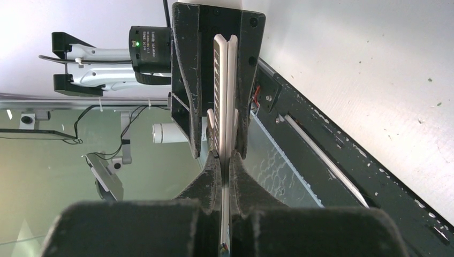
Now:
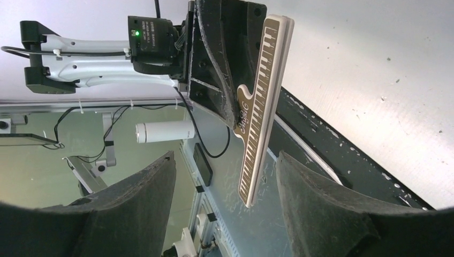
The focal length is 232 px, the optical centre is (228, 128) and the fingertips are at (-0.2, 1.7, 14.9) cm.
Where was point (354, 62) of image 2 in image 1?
[388, 79]
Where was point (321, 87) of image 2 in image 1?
[350, 102]
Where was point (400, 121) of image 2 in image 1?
[440, 147]
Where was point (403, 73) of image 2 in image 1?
[446, 96]
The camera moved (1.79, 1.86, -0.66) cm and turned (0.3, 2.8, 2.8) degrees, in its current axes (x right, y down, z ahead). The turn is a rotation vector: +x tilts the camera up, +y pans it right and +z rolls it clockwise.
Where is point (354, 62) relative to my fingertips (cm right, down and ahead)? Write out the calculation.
Match in image 1: (388, 79)
Lens distortion: small, but the parallax is too slight for a reliable depth
Depth by eye: about 30.3 cm
Right of the camera: about 16.6 cm
Down from the camera: about -8.8 cm
Offset = (right, down, depth) - fingertips = (16.6, -8.8, 30.3) - (-0.2, 1.7, 14.9) = (16.8, -10.5, 15.4) cm
Would closing now pinch that exact spot? no
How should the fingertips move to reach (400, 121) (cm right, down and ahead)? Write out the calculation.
Match in image 1: (440, 147)
Lens distortion: small
Corrected for the turn = (440, 147) rotated by (-0.3, -2.8, -2.8) degrees = (421, 138)
Shift in x = 421 - 400 = 21 px
Pixels from centre = 421 - 228 = 193 px
Depth = (focal length * move right - pixels from centre * move ahead) / shift = (232 * 1.79 - 193 * (-0.66)) / 21 = (415.28 - (-127.38)) / 21 = 542.66 / 21 = 25.8 cm
Right of the camera: about 19.4 cm
Down from the camera: about -0.8 cm
Offset = (right, down, depth) - fingertips = (19.4, -0.8, 25.8) - (-0.2, 1.7, 14.9) = (19.6, -2.5, 10.9) cm
Would closing now pinch that exact spot? no
